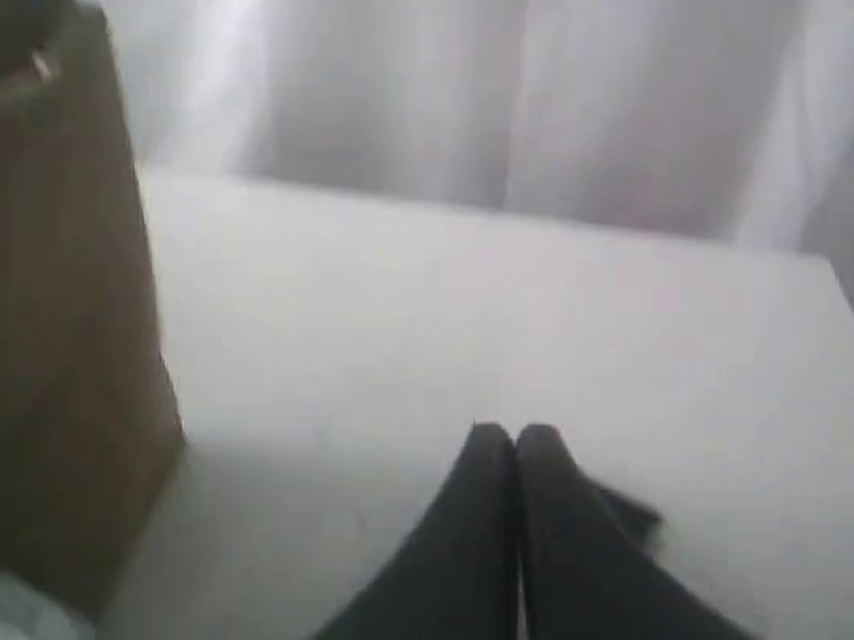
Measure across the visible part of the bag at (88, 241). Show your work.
Real size ≈ 26.5 cm
Opposite edges: (88, 7), (88, 613)
Apparent size = 613 - 7 = 606 px
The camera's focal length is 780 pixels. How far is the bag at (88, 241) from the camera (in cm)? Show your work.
Distance from the camera = focal length * real size / apparent size = 780 * 26.5 / 606 = 34.1 cm
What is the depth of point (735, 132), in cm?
75.5
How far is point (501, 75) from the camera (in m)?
0.746
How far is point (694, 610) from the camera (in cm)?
7.1
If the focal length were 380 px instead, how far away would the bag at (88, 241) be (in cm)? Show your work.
Distance from the camera = focal length * real size / apparent size = 380 * 26.5 / 606 = 16.6 cm
